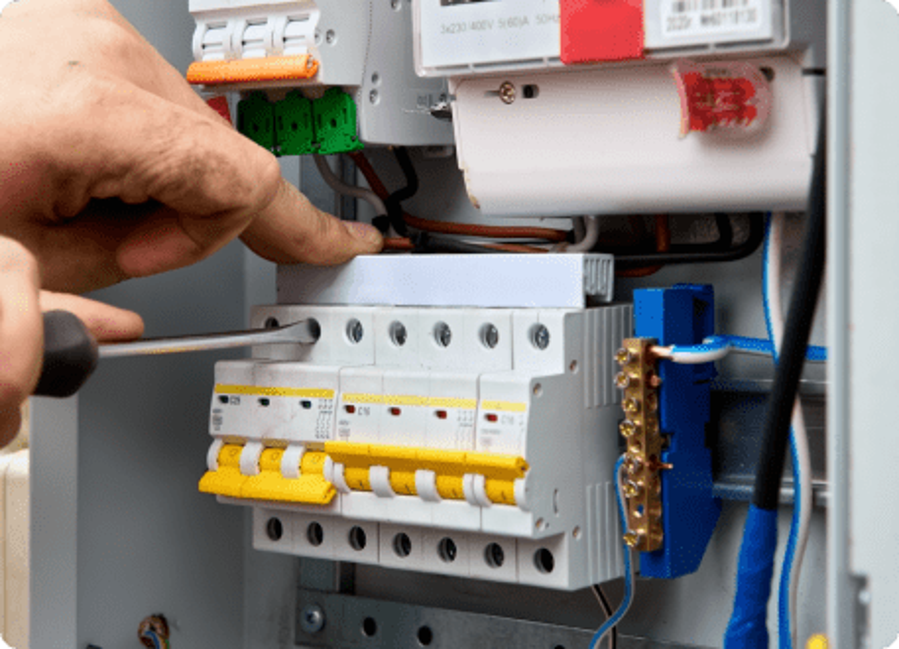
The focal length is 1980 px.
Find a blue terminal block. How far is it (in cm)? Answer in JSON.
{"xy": [681, 427], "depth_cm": 64.2}
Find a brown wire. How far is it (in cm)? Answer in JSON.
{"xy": [455, 225], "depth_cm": 72.3}
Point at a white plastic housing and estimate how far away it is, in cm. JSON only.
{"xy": [477, 415], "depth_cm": 62.6}
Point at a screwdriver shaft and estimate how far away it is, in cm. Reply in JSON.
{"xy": [215, 341], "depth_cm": 64.9}
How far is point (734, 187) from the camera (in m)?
0.615
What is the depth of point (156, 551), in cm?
72.7
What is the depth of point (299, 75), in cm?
66.4
